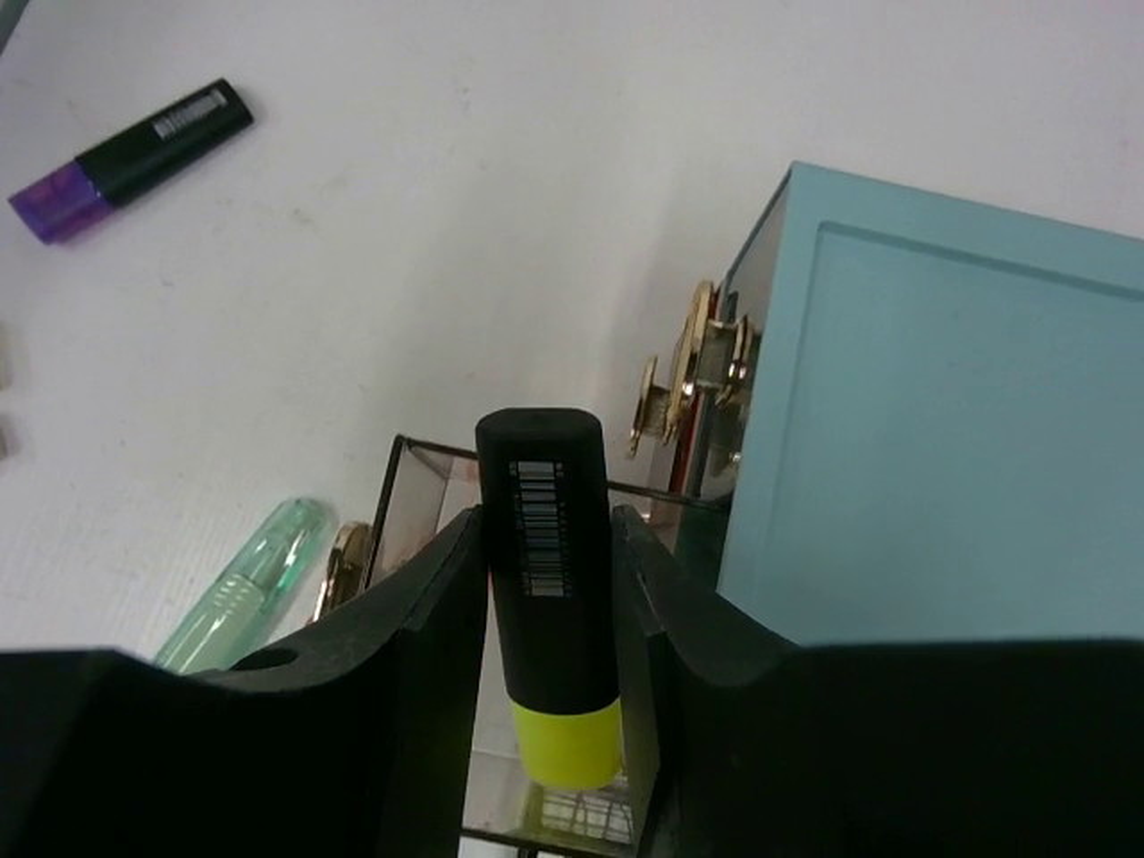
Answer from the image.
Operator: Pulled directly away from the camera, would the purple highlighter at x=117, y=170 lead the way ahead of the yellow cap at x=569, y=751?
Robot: yes
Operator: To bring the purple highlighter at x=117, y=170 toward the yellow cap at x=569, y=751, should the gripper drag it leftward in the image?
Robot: no
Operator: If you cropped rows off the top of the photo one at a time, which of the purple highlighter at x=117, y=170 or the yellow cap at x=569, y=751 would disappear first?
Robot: the purple highlighter
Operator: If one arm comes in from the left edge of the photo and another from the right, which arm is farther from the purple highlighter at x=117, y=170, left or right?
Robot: right
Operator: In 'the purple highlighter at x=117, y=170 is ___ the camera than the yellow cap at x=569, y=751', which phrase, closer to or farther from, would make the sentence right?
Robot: farther from
